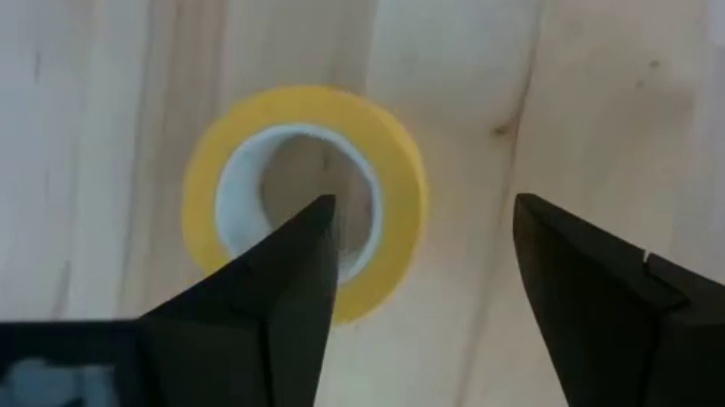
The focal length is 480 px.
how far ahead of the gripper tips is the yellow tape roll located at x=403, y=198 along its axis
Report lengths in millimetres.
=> 9 mm
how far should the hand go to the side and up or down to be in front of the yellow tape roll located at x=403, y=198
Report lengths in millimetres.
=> Left by 8 mm, then up by 1 mm
